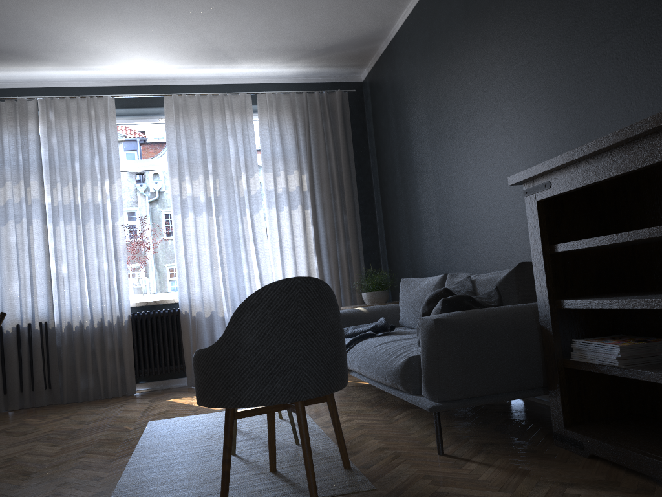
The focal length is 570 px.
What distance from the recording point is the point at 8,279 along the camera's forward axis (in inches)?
199

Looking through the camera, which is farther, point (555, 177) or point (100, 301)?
point (100, 301)

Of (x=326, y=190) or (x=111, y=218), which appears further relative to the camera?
(x=326, y=190)

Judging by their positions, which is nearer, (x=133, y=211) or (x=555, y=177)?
(x=555, y=177)

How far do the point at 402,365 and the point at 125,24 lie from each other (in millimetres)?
3534

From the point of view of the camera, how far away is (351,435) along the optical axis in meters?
2.95

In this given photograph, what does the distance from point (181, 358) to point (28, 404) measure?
52.7 inches

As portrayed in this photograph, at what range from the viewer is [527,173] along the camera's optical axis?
2.38 meters

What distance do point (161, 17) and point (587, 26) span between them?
10.5 ft

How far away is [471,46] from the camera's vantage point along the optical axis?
3.73 meters

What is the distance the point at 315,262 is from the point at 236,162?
4.05 ft

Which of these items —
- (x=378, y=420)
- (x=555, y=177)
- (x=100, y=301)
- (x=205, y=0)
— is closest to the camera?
(x=555, y=177)

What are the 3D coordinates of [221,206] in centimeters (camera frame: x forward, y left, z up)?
(548, 105, 49)

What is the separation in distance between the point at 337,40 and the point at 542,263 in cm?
350

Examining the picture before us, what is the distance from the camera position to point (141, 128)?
5800 mm

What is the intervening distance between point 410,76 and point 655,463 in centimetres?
365

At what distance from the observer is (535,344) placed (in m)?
2.51

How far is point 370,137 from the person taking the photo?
19.7 ft

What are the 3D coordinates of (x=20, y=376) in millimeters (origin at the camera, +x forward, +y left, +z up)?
(5044, 2733, -1049)

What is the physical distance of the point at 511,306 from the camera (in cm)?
262

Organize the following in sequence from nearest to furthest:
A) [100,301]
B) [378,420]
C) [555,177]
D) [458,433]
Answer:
[555,177], [458,433], [378,420], [100,301]

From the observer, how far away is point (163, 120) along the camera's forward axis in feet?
19.1

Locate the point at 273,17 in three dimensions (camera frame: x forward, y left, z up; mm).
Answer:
(4631, 462, 1941)
